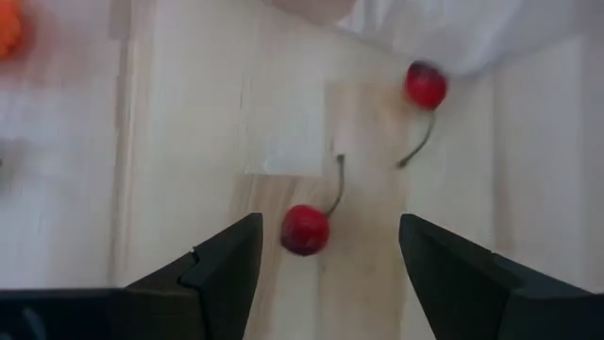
> What two moves in the plane at right angles to the fingers would put the TCP in line with the cherry at 306,228? Use a full sentence.
For the TCP to aim directly at the cherry at 306,228, the required in-plane correction is 0.9 centimetres to the left and 1.2 centimetres down.
> What is the projected distance from the fingertips to the cherry at 306,228 along the approach direction? Use a full sentence.
Ignoring sideways offset, the cherry at 306,228 is ahead of the fingertips along the tool axis by 2.0 centimetres.
